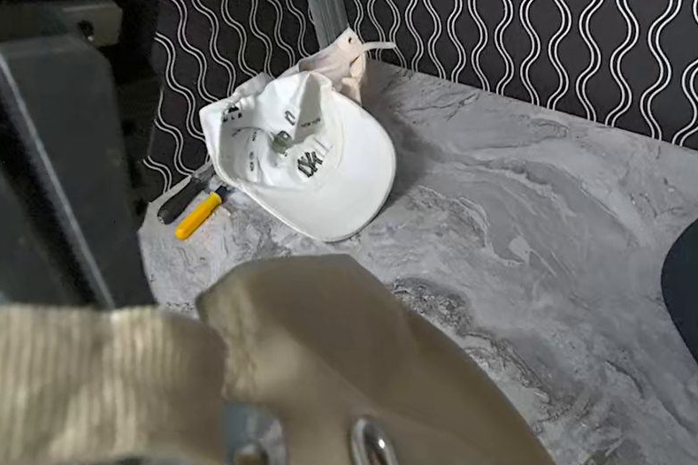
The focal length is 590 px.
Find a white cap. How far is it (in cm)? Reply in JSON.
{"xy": [298, 148], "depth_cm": 78.3}
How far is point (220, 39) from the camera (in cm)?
92.4
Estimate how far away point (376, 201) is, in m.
0.710
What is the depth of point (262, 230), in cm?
74.4
